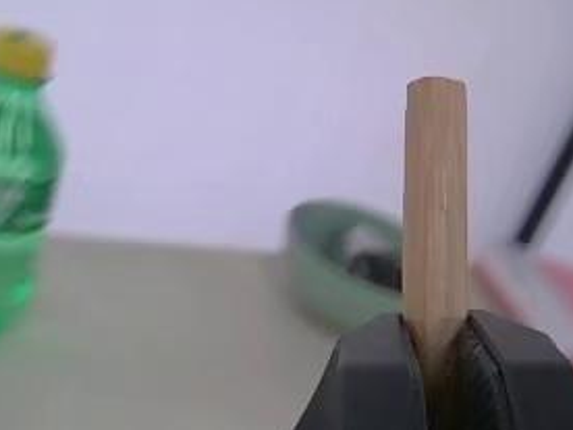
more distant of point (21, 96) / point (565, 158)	point (565, 158)
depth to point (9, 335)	45.6 cm
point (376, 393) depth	7.2 cm
